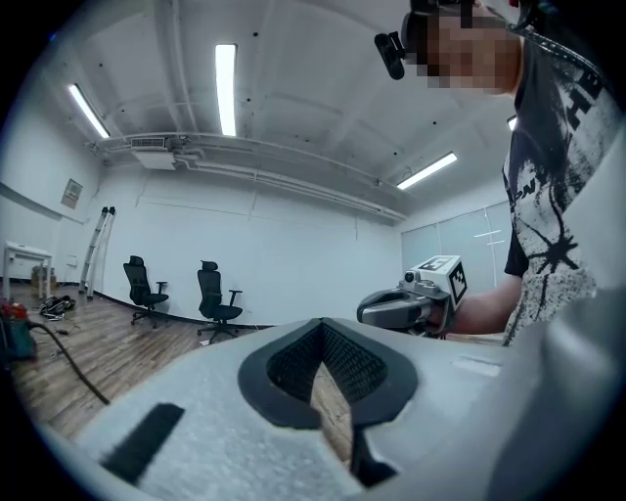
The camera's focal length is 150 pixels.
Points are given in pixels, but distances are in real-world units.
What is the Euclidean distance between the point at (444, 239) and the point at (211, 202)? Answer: 4.84 metres
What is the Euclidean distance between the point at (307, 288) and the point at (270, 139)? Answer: 3.09 metres
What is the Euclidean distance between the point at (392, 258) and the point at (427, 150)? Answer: 2.85 metres
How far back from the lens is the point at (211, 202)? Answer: 2.43 metres
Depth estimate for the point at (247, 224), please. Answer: 2.65 metres
